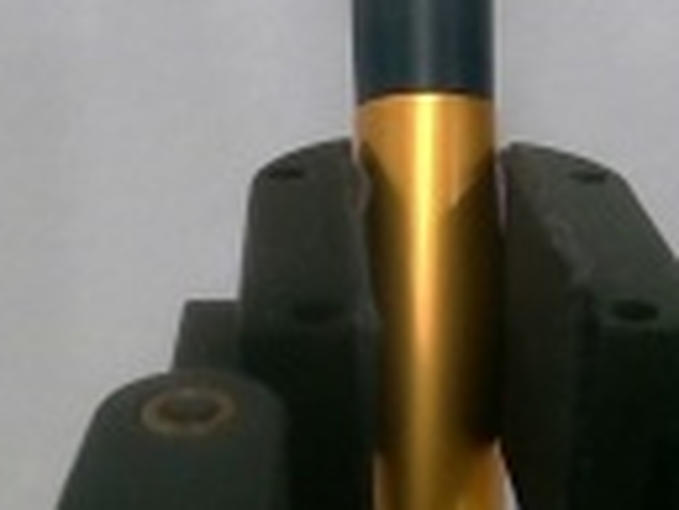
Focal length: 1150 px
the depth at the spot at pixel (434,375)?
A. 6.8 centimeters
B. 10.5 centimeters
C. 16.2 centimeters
B

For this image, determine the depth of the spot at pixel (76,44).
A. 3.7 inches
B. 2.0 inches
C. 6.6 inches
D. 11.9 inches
C

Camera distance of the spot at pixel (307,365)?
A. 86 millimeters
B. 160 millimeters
A

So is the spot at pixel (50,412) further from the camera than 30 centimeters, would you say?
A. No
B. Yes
A

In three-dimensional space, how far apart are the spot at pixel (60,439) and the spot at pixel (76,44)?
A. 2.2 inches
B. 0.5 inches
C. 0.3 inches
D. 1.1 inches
A

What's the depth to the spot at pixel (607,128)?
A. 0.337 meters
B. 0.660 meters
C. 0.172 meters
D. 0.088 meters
C

